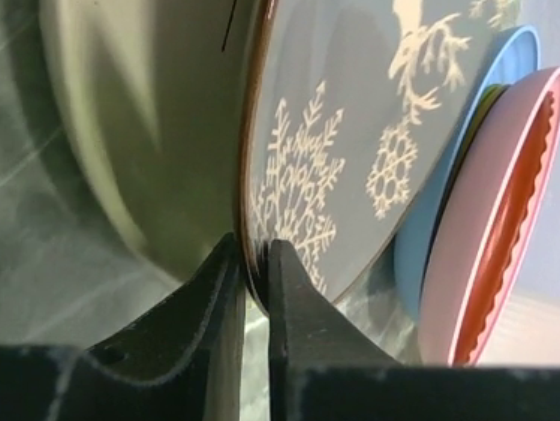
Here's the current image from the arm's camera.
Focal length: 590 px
### What depth does the camera see pixel column 382, row 185 at?
a: 451 millimeters b: 224 millimeters c: 318 millimeters d: 158 millimeters
b

### What depth does the camera see pixel column 108, row 105 at?
a: 170 millimeters b: 118 millimeters
b

### What depth does the camera see pixel column 400, row 26 at?
a: 123 millimeters b: 190 millimeters c: 293 millimeters
b

### What depth does the camera see pixel column 154, row 71 at?
a: 63 millimeters b: 501 millimeters c: 251 millimeters d: 126 millimeters
d

